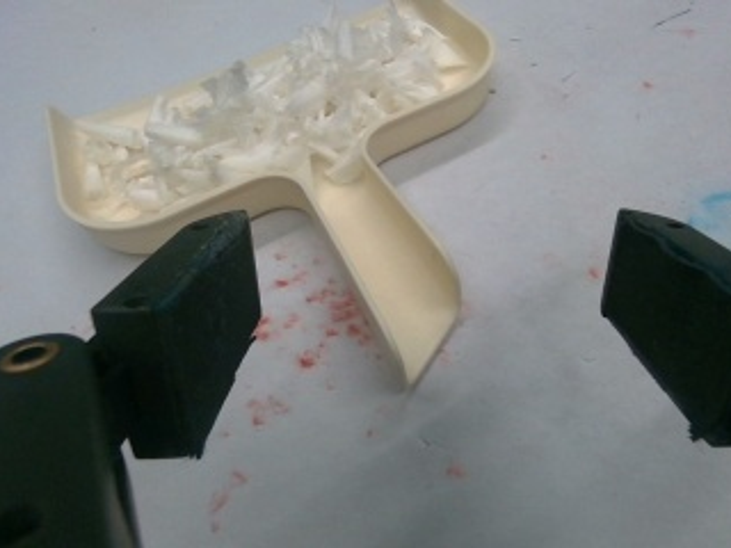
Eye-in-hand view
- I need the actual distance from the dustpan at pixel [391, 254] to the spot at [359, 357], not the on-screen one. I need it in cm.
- 3.8 centimeters
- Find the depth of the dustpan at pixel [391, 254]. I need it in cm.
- 16.9 centimeters
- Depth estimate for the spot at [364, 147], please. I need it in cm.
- 17.3 centimeters
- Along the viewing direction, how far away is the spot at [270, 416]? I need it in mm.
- 144 millimeters
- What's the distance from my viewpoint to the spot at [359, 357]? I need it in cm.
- 15.0 centimeters
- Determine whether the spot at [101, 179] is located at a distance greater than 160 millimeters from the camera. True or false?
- true
